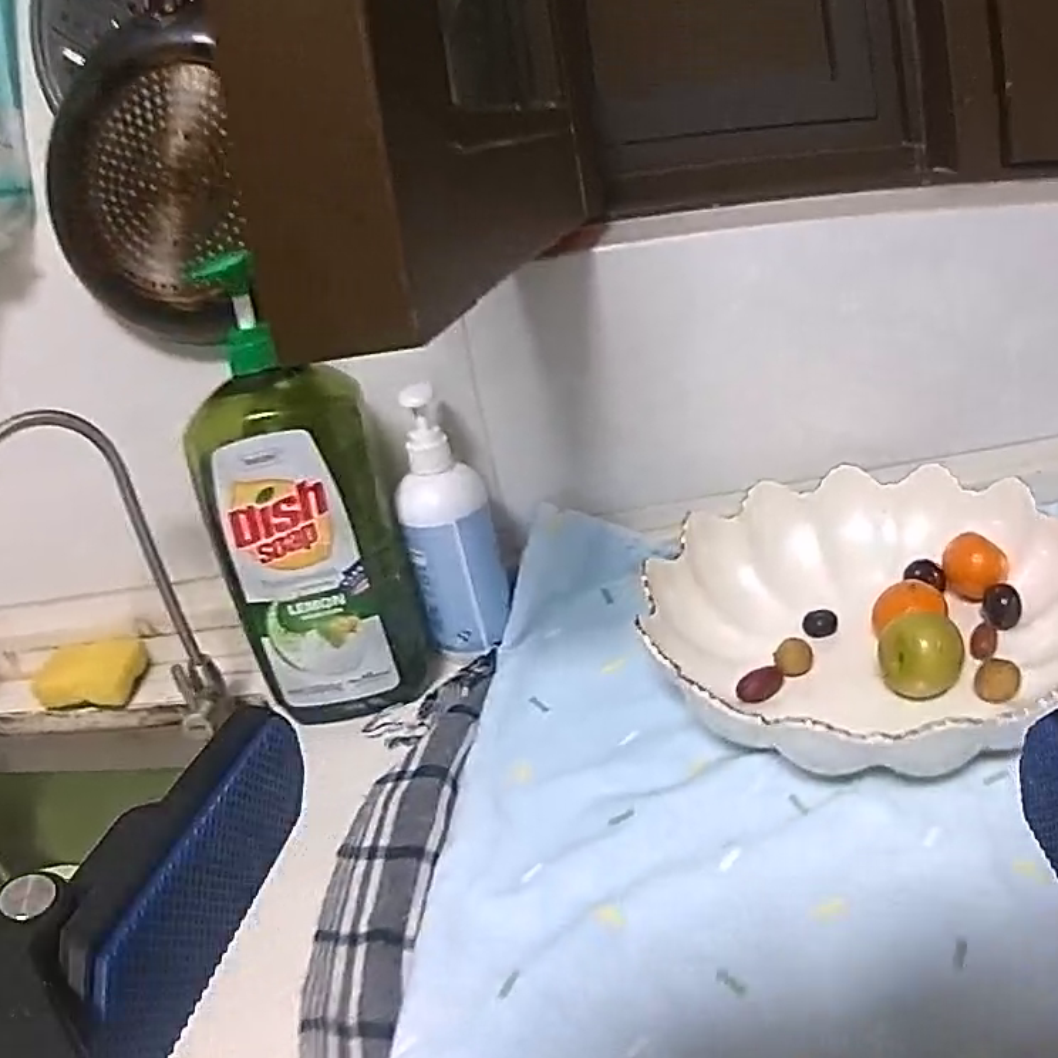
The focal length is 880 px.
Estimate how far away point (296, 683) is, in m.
0.507
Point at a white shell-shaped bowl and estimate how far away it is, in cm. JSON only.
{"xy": [758, 558], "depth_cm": 58.5}
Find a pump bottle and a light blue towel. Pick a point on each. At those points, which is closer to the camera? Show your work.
Pump bottle: at (452, 529), depth ~ 52.9 cm
Light blue towel: at (744, 991), depth ~ 31.5 cm
Compare the depths: 31.5 < 52.9
Closer: light blue towel
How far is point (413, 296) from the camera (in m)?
0.269
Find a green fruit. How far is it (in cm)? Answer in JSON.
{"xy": [922, 657], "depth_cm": 45.1}
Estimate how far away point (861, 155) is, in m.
0.679
